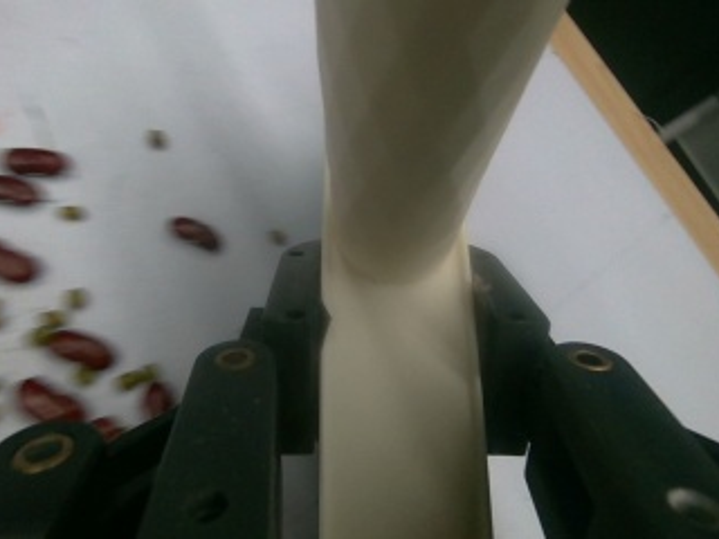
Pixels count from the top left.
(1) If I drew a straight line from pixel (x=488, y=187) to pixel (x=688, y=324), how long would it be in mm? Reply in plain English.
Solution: Looks like 132 mm.
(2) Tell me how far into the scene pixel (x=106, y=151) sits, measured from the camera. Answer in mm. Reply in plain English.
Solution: Looks like 147 mm.
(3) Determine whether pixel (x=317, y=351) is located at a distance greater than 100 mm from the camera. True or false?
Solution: false
